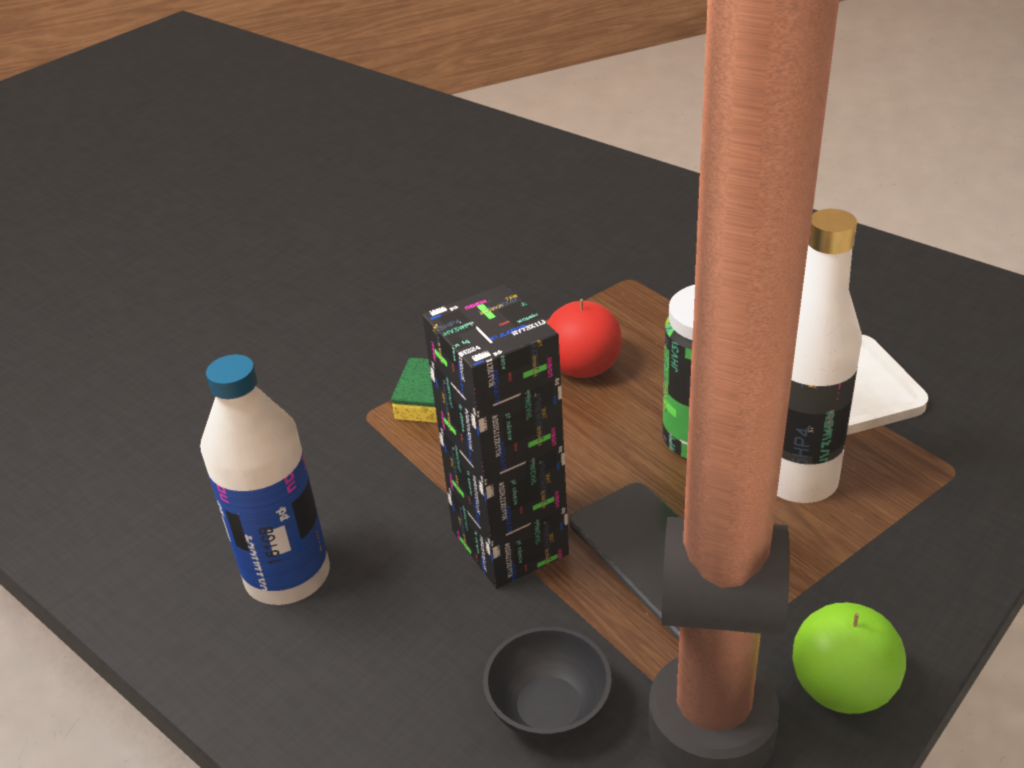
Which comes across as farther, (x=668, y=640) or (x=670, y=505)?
(x=670, y=505)

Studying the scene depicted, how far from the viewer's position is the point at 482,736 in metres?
0.71

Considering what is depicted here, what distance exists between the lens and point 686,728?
26.21 inches

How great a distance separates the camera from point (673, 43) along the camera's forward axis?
3409 mm

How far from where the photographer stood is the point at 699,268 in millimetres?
469

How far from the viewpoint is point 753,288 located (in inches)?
17.83

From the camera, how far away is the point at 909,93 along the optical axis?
303.5 centimetres

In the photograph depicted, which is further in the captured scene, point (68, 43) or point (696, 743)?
point (68, 43)

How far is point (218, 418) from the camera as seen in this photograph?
72.1 centimetres

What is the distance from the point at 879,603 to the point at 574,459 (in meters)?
0.26

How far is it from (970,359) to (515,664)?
20.10 inches

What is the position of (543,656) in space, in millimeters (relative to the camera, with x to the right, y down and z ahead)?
(21, 181, 741)

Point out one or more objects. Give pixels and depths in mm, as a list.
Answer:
- bottle (262,487): 737 mm

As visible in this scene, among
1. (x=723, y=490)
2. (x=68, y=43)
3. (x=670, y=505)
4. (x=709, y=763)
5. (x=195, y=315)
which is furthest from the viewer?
(x=68, y=43)

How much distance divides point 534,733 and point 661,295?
0.52 meters

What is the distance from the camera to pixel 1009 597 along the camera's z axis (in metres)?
0.77

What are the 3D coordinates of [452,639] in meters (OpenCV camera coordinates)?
(-0.041, 0.177, 0.773)

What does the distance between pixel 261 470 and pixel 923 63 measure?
2957mm
